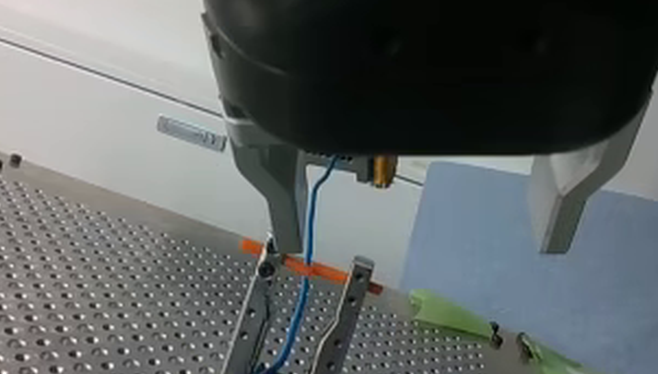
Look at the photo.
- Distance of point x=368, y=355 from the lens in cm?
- 50.4 cm
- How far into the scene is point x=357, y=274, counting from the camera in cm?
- 17.5 cm
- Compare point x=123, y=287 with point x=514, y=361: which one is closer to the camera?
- point x=123, y=287
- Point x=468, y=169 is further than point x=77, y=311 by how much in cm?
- 60.5 cm
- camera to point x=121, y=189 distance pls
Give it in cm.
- 118.2 cm
